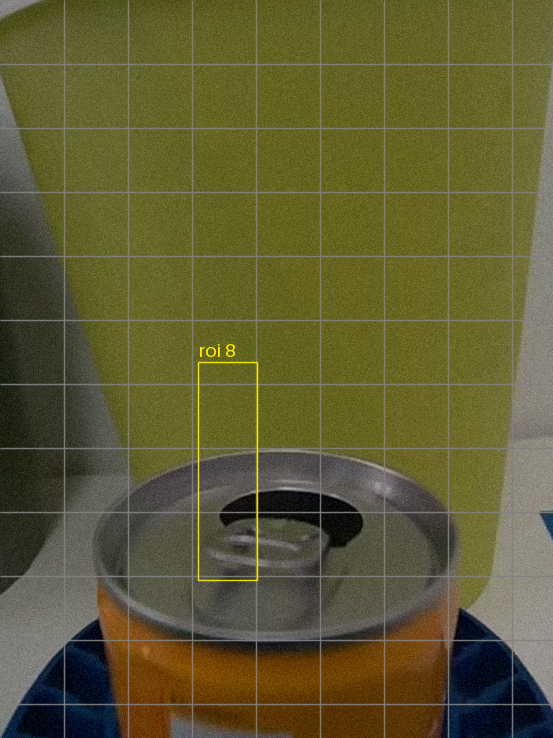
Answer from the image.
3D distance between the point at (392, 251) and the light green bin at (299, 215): 1.1 in.
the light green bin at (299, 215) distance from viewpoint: 7.0 in.
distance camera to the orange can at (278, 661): 3.1 in.
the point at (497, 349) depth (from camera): 8.8 in.
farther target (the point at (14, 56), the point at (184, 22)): The point at (14, 56).
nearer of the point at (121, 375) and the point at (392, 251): The point at (392, 251).
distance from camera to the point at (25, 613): 11.6 in.
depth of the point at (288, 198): 6.9 in.
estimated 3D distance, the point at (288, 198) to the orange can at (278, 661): 5.0 in.
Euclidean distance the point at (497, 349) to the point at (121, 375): 5.2 in.
